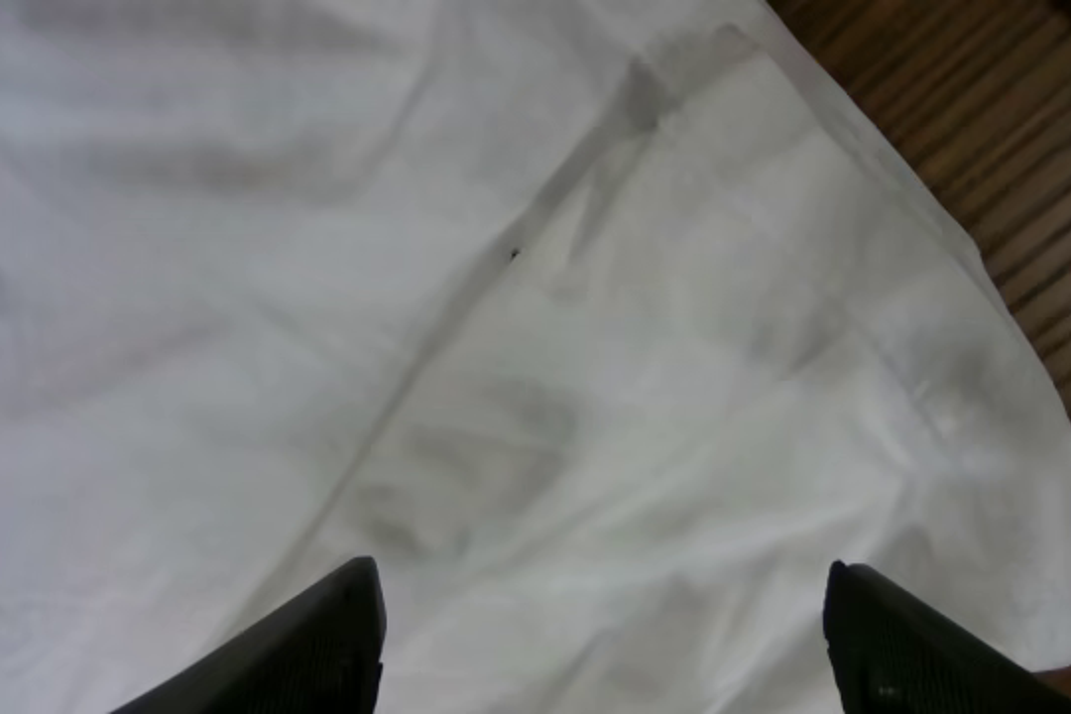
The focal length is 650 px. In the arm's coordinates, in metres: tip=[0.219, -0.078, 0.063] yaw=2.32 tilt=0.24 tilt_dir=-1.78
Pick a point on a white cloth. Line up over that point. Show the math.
White cloth: at (609, 425)
Where the gripper would land: (660, 423)
Offset right in the picture ≈ -0.013 m
Offset up in the picture ≈ -0.001 m
Picture right, in the arm's axes = (cos(yaw), sin(yaw)) = (cos(2.32), sin(2.32)) = (-0.681, 0.732)
Picture up, in the arm's axes = (-sin(yaw), cos(yaw)) = (-0.732, -0.681)
Move = offset right × picture right + offset up × picture up = -0.013 × (-0.681, 0.732) + (-0.001) × (-0.732, -0.681) = (0.010, -0.009) m
Target = tip + move = (0.219, -0.078) + (0.010, -0.009) = (0.229, -0.087) m
Length of the move = √(0.010² + (-0.009)²) = 0.013 m
Already lined up (within 0.02 m)? 0.013 < 0.02, so yes
